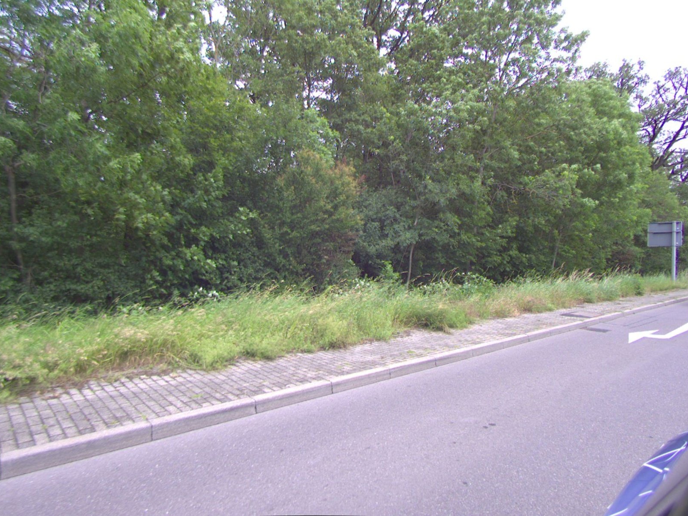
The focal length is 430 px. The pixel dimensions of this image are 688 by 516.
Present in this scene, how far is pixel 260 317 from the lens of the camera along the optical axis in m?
6.24

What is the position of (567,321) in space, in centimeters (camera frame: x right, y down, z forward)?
(497, 136, 992)

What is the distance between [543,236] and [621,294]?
7.44m

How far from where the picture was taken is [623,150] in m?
20.9

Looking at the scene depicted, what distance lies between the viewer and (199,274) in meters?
11.1

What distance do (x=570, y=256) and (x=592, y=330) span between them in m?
16.8

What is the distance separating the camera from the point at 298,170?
11523 mm

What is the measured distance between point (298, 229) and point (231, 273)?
218 cm

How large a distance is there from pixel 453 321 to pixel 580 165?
16018mm

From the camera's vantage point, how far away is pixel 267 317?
638 centimetres

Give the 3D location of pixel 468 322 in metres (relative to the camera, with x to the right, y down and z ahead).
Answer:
(2.51, 1.26, 8.87)

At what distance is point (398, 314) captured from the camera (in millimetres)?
8300

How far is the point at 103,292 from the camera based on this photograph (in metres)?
9.60

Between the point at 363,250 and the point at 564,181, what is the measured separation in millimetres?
8444

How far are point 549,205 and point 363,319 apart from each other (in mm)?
16620

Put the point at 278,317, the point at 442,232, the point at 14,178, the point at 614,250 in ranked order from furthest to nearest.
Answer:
the point at 614,250 → the point at 442,232 → the point at 14,178 → the point at 278,317

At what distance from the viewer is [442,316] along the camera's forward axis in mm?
8611

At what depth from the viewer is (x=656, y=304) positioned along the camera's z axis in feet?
48.0

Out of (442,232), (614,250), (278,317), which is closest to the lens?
(278,317)

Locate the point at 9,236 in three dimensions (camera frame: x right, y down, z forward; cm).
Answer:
(-685, -42, 827)

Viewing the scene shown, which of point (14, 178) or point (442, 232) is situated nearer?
point (14, 178)

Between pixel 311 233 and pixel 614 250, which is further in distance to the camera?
pixel 614 250

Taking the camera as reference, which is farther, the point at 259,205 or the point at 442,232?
the point at 442,232
